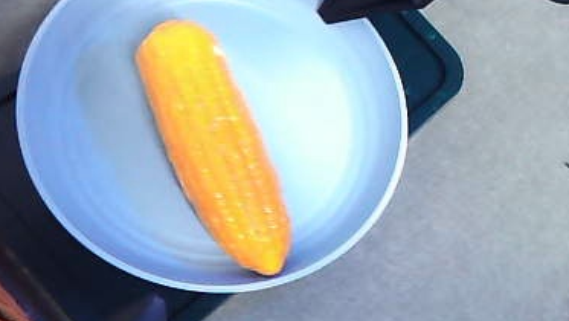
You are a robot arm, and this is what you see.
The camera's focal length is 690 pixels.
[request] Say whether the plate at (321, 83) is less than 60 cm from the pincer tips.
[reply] Yep.
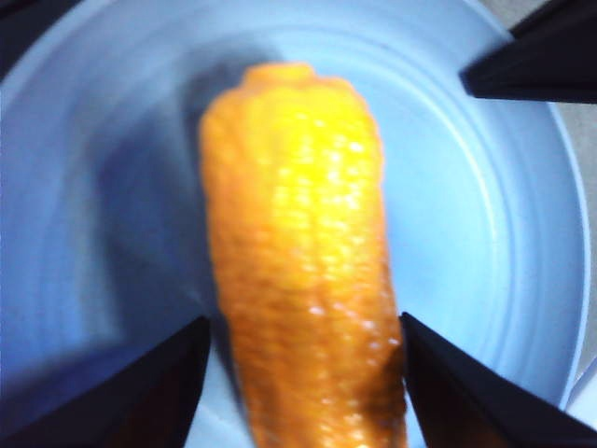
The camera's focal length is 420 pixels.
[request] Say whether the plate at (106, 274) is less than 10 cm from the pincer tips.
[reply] Yep.
